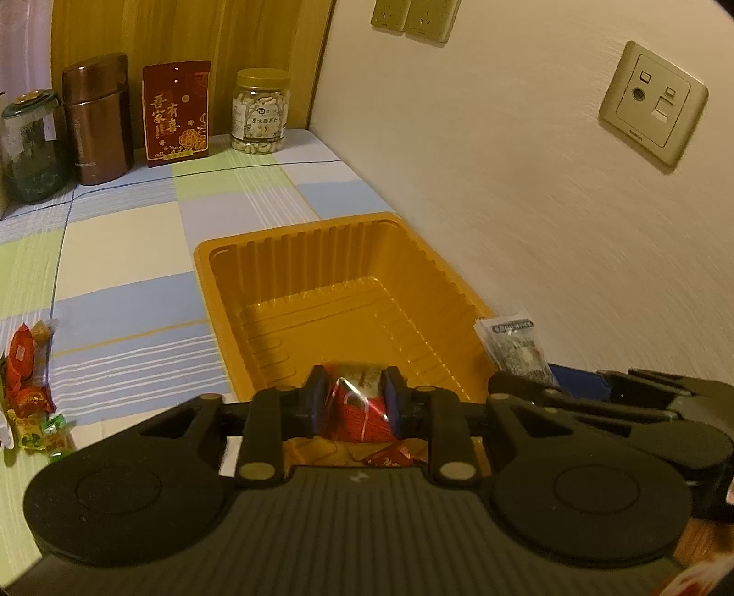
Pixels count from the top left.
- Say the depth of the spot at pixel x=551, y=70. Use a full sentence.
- Measured from the camera, the spot at pixel x=551, y=70 is 9.4 inches away.
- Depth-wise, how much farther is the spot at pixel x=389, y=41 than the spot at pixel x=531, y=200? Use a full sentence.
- The spot at pixel x=389, y=41 is more remote from the camera than the spot at pixel x=531, y=200 by 3.9 inches.
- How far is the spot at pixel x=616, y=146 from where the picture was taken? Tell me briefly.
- The spot at pixel x=616, y=146 sits 8.4 inches from the camera.
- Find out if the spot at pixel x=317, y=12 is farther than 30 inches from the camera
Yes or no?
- No.
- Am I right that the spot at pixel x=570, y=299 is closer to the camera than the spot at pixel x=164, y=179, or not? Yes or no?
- Yes.
